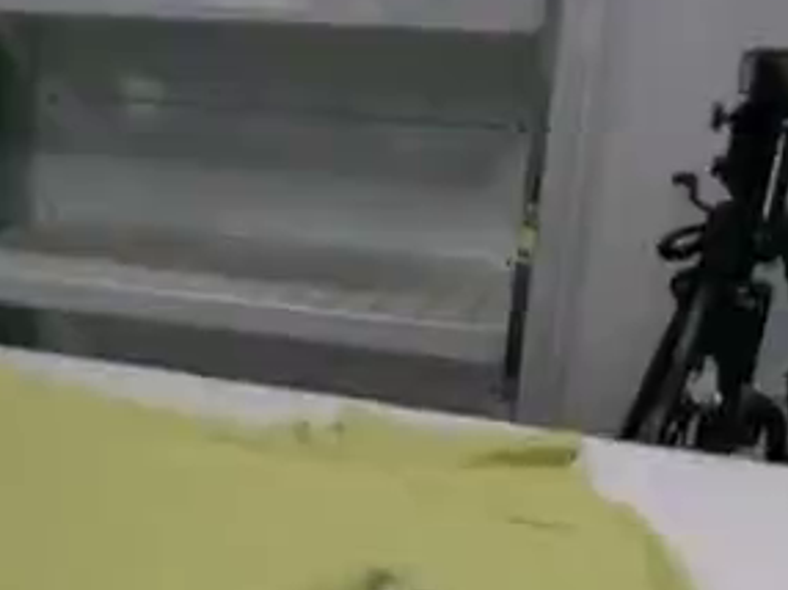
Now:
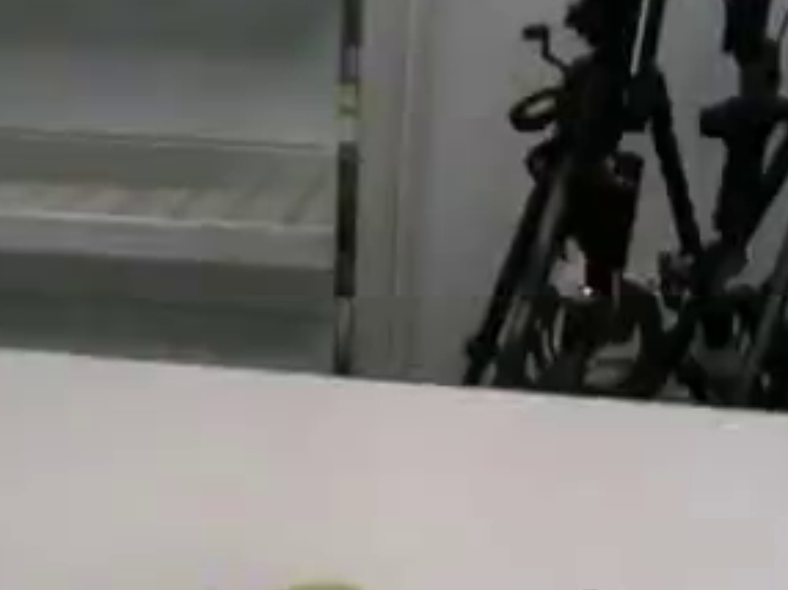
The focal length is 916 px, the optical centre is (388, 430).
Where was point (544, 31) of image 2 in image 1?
[692, 179]
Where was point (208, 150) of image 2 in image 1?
[397, 262]
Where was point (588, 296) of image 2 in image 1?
[718, 402]
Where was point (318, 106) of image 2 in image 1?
[499, 228]
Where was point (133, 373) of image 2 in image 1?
[373, 409]
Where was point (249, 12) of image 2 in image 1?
[443, 152]
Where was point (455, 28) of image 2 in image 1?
[617, 171]
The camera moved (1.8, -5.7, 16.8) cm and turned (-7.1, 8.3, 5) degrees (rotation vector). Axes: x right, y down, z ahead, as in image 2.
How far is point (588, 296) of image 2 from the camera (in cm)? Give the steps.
Same point in image 1: (718, 402)
Lens distortion: small
Corrected for the turn = (718, 402) rotated by (7.1, -8.3, -5) degrees = (569, 268)
Shift in y = 268 − 296 = -28 px
Pixels from centre = 268 − 430 = -162 px
Depth = (focal length × move down − pixels from centre × move ahead) / shift = (916 × (-5.7) − (-162) × 16.8) / (-28) = (-5221.2 − (-2721.6)) / (-28) = -2499.6 / (-28) = 89.3 cm
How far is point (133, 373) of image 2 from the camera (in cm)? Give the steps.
Same point in image 1: (373, 409)
Lens distortion: small
Corrected for the turn = (373, 409) rotated by (7.1, -8.3, -5) degrees = (231, 301)
Shift in x = 231 − 133 = 98 px
Pixels from centre = 231 − 388 = -157 px
Depth = (focal length × move right − pixels from centre × move ahead) / shift = (916 × 1.8 − (-157) × 16.8) / 98 = (1648.8 − (-2637.6)) / 98 = 4286.4 / 98 = 43.7 cm
